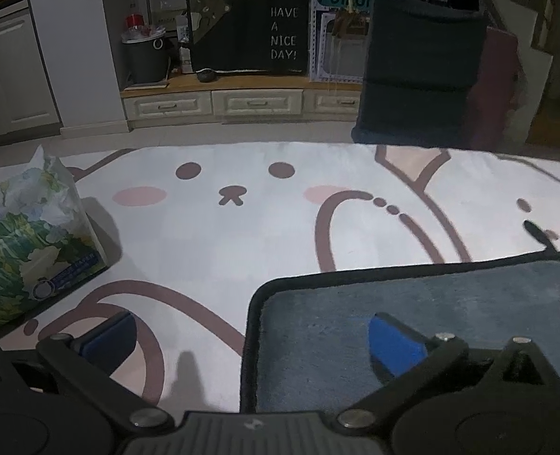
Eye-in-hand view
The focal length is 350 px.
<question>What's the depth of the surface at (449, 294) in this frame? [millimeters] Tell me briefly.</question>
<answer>Roughly 227 millimetres.</answer>
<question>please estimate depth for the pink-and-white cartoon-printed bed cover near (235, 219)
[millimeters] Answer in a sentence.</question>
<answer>The depth is 282 millimetres.</answer>
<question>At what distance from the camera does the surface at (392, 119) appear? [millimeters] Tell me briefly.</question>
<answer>Roughly 1001 millimetres from the viewpoint.</answer>
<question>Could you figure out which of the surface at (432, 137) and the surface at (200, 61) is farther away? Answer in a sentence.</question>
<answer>The surface at (200, 61) is more distant.</answer>
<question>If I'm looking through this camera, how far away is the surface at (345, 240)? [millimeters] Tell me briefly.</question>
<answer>Somewhere near 271 millimetres.</answer>
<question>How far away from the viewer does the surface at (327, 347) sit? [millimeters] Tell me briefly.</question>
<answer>Roughly 196 millimetres.</answer>
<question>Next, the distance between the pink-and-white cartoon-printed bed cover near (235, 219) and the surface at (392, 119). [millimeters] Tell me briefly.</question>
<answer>Roughly 875 millimetres.</answer>
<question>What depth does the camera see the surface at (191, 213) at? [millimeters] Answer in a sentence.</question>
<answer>I'd estimate 287 millimetres.</answer>
